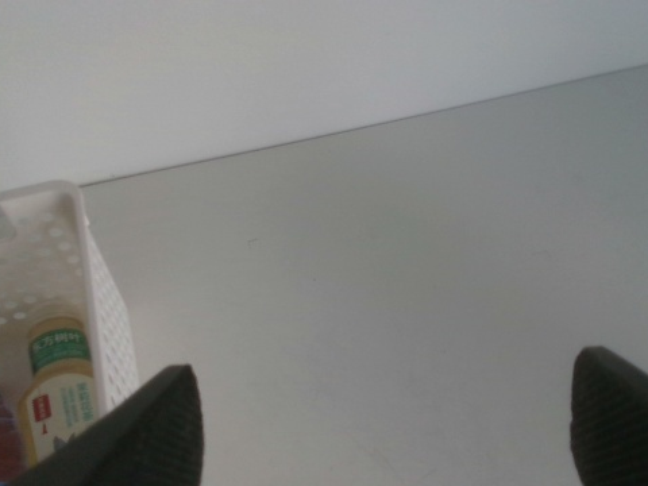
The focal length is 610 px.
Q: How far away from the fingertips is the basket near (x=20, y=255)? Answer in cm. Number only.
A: 41.6
